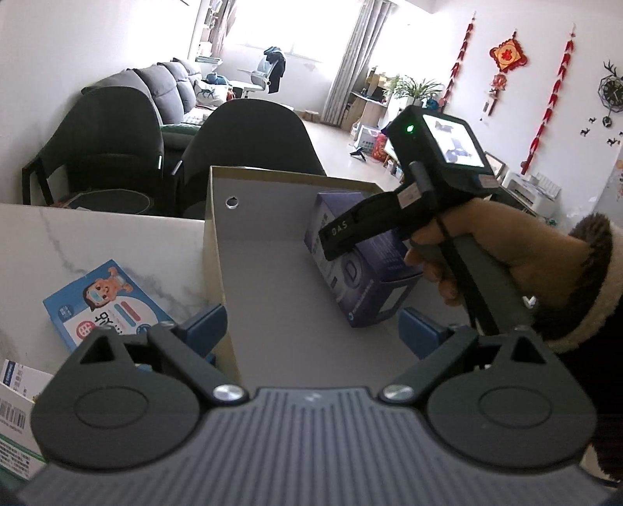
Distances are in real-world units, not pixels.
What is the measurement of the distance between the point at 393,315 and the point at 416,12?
4.422 meters

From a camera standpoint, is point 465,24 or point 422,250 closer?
point 422,250

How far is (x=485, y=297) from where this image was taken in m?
0.168

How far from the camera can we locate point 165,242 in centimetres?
36.6

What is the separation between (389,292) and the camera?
0.976ft

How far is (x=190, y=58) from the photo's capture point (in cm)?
282.6

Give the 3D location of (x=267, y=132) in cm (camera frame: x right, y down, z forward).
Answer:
(-15.9, -37.4, 93.4)

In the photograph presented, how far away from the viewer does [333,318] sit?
341mm

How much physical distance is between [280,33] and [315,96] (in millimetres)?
1220

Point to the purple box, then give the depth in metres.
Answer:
(366, 280), 0.292 metres

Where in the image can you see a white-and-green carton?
(14, 420)

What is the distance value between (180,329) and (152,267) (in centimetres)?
26.9

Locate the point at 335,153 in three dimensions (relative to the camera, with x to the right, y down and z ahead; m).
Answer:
(0.261, -1.073, 3.387)

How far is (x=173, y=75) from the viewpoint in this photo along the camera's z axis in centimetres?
182.8

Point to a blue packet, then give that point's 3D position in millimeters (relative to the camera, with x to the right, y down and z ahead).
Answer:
(105,300), at (-212, 59, 236)

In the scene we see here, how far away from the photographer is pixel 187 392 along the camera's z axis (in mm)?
56

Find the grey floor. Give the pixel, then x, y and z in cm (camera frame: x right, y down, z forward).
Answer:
(292, 311), at (-2.5, 8.2, 33.4)

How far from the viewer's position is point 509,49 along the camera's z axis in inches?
70.74

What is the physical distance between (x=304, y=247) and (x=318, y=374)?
0.673ft

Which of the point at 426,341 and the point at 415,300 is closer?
the point at 426,341

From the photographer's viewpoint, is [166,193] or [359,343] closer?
[359,343]
